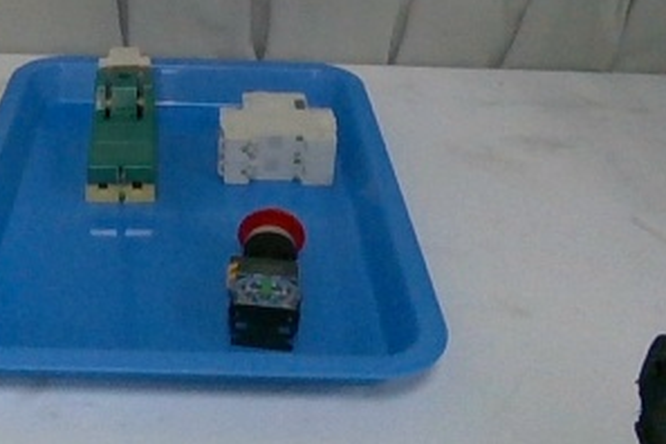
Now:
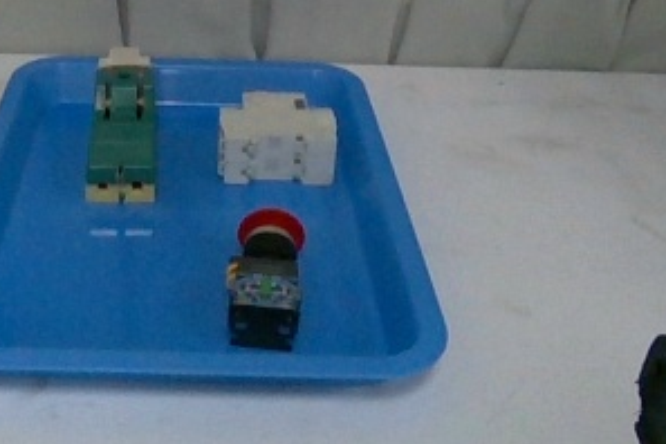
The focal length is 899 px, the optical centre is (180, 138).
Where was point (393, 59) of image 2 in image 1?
[393, 59]
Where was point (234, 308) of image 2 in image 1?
[234, 308]
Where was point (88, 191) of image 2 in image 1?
[88, 191]
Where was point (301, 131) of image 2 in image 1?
[301, 131]
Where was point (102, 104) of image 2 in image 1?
[102, 104]
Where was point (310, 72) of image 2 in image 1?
[310, 73]
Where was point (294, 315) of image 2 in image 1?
[295, 314]
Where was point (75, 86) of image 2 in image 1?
[75, 86]
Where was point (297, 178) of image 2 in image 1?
[297, 178]
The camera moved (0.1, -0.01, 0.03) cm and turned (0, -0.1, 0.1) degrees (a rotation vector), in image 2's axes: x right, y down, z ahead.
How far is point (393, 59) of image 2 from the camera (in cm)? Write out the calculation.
Same point in image 1: (393, 59)
Lens distortion: small
Corrected for the turn = (393, 59) rotated by (0, 0.1, -0.1) degrees = (395, 59)
Parallax in x = 395 - 393 = 2 px, too small to triangulate
Estimated depth ≈ 74.6 cm
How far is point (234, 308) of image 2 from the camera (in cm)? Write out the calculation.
Same point in image 1: (234, 308)
Lens distortion: small
Corrected for the turn = (234, 308) rotated by (0, 0.1, -0.1) degrees = (236, 308)
Parallax in x = 236 - 234 = 2 px, too small to triangulate
Estimated depth ≈ 45.2 cm
